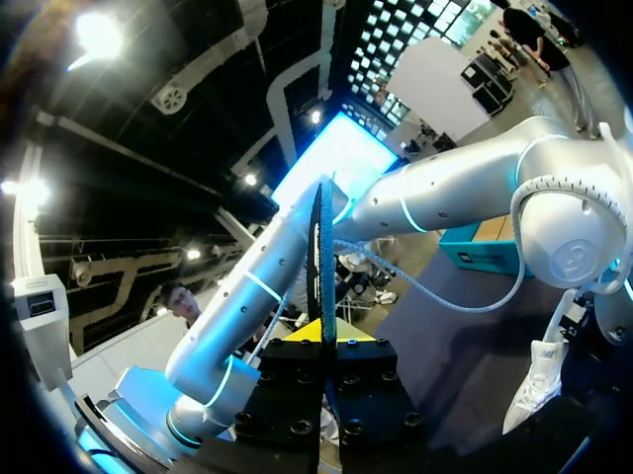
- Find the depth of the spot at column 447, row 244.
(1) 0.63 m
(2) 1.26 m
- 1
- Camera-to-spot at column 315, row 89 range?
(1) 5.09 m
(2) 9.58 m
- 1
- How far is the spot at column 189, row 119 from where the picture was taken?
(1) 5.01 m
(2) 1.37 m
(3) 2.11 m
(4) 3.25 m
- 4
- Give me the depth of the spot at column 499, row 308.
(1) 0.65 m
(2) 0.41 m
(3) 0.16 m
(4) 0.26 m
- 2
